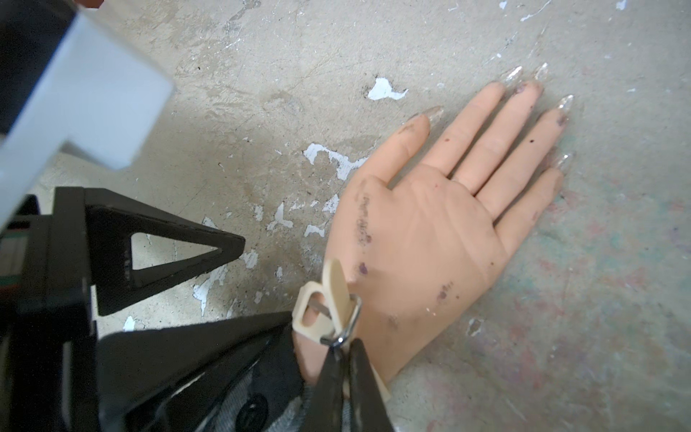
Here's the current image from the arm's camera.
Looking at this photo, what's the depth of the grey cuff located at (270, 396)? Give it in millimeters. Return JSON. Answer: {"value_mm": 101}
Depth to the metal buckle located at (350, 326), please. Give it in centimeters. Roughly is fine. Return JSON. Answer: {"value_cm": 9}
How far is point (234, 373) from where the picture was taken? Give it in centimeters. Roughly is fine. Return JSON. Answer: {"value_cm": 11}
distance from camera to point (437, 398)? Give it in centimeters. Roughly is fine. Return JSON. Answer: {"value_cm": 13}
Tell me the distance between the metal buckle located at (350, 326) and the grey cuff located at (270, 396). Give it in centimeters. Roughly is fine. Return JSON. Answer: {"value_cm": 5}
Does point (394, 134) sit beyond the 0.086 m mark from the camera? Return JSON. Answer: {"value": true}
